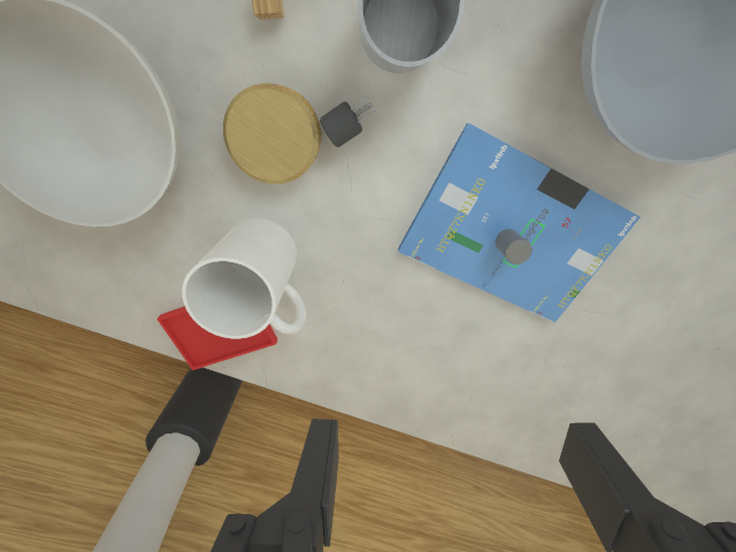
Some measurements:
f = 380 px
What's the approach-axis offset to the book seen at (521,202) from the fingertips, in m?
I'd say 0.290 m.

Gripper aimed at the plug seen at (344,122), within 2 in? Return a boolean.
false

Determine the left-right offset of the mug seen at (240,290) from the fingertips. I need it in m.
For the mug seen at (240,290): 0.169 m left.

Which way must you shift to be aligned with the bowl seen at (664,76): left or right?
Should be right.

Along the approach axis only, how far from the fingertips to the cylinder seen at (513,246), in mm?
Approximately 254 mm.

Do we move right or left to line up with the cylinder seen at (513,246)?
Right, no doubt.

